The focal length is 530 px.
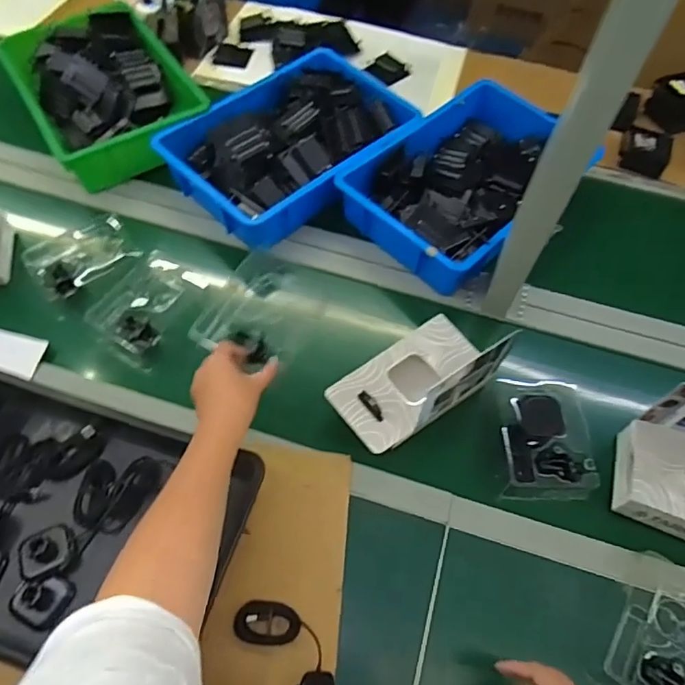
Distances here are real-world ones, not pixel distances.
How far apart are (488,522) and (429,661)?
0.660 ft

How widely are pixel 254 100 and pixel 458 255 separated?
0.478 metres

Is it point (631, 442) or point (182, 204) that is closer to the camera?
point (631, 442)

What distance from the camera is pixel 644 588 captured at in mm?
625

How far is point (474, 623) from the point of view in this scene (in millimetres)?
710

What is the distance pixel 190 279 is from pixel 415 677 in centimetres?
62.2

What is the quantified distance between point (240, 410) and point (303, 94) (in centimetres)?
67.8

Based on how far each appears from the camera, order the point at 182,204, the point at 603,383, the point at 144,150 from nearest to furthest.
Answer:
1. the point at 144,150
2. the point at 182,204
3. the point at 603,383

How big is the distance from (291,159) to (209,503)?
2.029 feet

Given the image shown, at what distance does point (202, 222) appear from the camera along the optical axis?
3.450 ft

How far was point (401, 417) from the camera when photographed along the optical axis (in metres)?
0.717

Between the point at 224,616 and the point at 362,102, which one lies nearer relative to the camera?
the point at 224,616

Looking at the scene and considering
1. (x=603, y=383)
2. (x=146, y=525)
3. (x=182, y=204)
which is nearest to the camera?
(x=146, y=525)

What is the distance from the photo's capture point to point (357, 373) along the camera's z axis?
0.752 meters

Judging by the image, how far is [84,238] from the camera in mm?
871

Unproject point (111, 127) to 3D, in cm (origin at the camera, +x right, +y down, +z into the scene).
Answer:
(-43.0, -39.9, 98.5)

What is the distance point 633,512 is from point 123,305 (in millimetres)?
781

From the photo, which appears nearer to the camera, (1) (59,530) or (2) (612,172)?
(1) (59,530)

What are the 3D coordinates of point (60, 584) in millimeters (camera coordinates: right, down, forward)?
(-327, 281, 615)

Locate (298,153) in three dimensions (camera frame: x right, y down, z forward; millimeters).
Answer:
(-75, -321, 899)

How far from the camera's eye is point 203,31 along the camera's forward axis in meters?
1.125

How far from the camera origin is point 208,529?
0.481 meters

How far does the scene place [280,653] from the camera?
60.2cm
